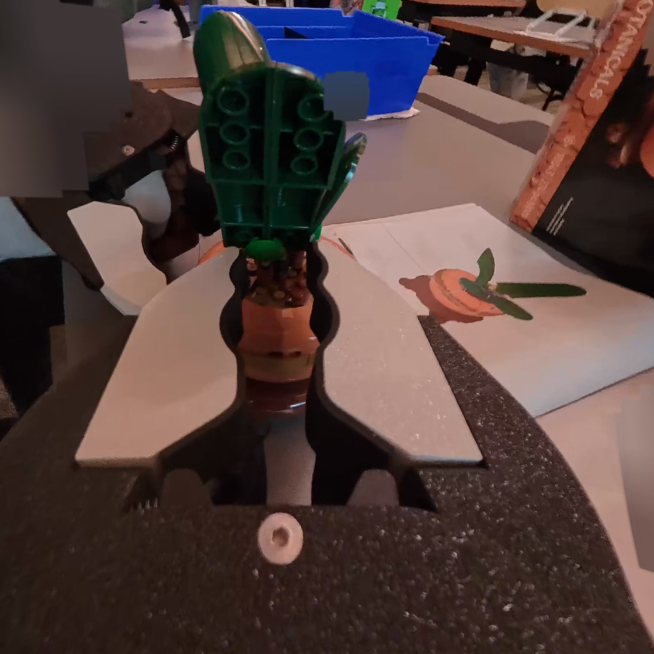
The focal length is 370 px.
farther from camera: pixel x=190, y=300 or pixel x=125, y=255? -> pixel x=125, y=255
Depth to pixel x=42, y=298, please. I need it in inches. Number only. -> 11.2
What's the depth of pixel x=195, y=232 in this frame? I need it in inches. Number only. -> 8.8
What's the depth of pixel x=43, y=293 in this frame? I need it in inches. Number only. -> 11.2
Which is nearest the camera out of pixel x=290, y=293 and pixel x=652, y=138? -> pixel x=290, y=293
